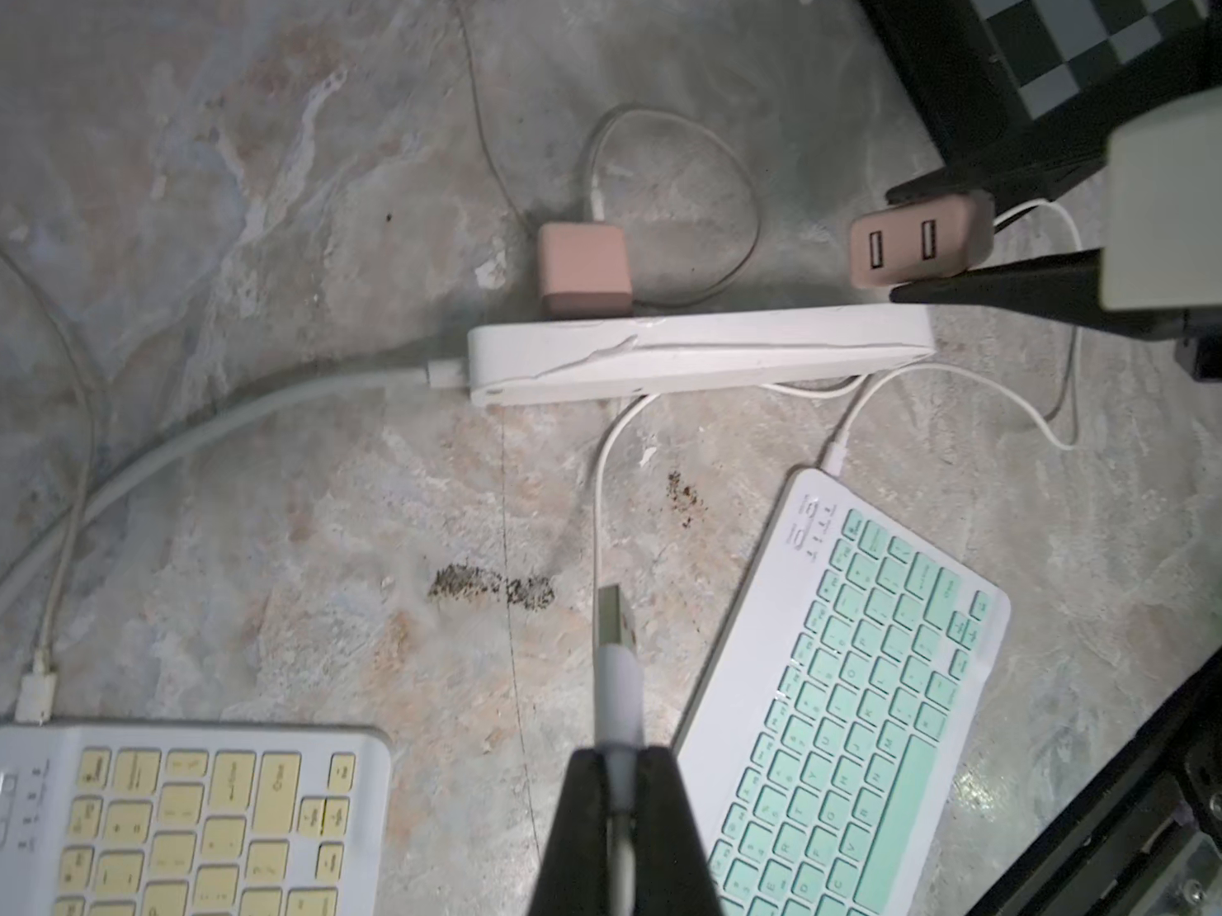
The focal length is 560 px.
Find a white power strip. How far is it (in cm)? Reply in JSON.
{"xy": [594, 358], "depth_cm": 24.0}
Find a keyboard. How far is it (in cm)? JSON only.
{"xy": [858, 647], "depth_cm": 29.0}
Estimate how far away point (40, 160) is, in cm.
23.0
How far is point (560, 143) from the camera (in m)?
0.282
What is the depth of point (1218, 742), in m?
0.331
